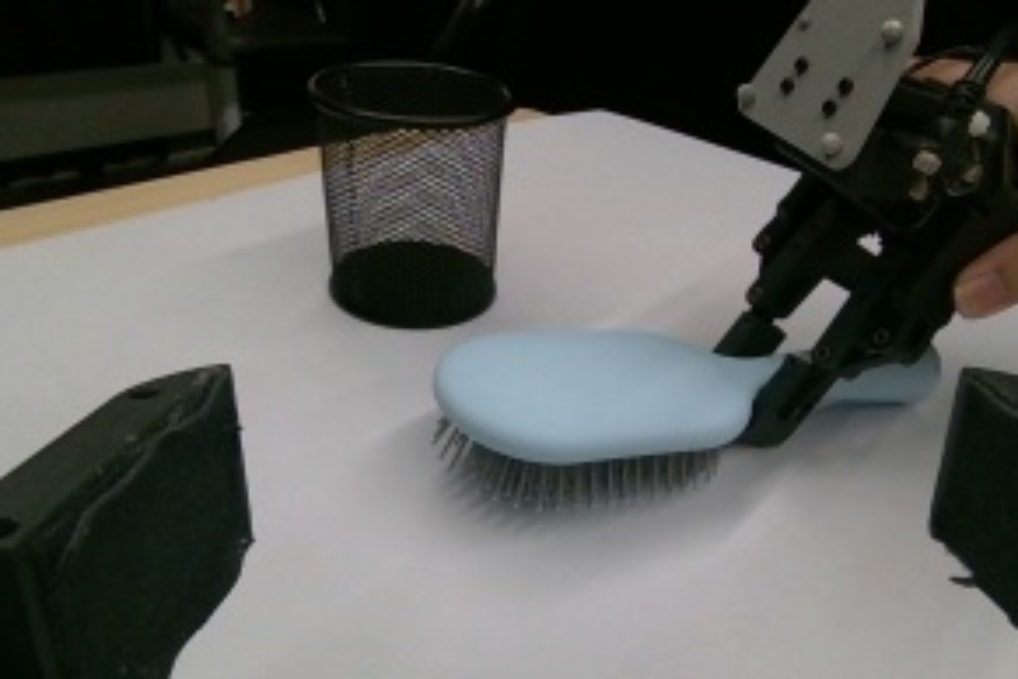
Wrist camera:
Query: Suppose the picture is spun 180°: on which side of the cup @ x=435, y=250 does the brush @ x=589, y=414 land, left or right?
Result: left
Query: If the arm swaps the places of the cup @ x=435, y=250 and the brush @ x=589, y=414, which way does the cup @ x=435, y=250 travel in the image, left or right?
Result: right
